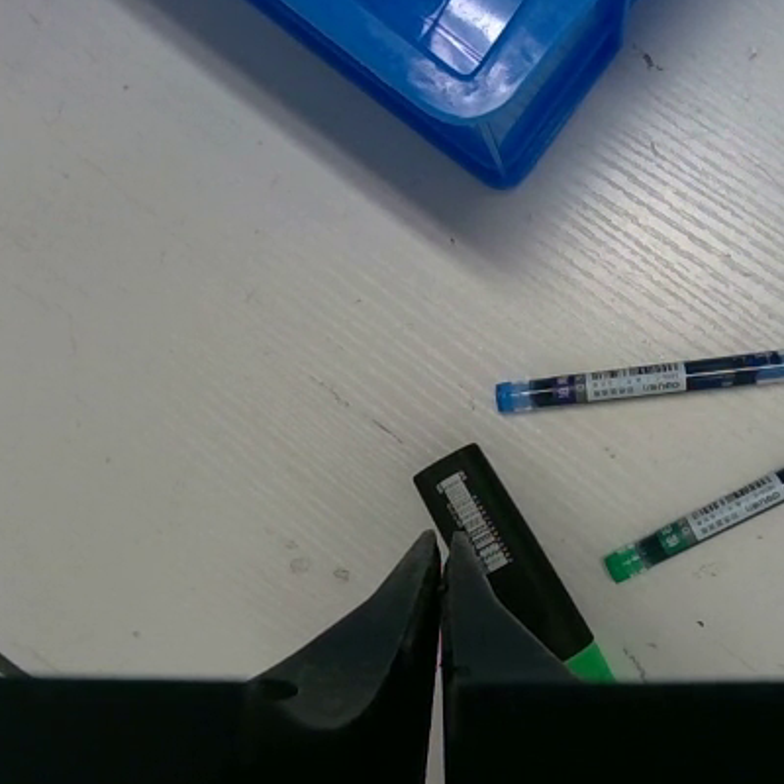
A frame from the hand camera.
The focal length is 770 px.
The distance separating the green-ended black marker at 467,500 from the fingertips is 4 inches.
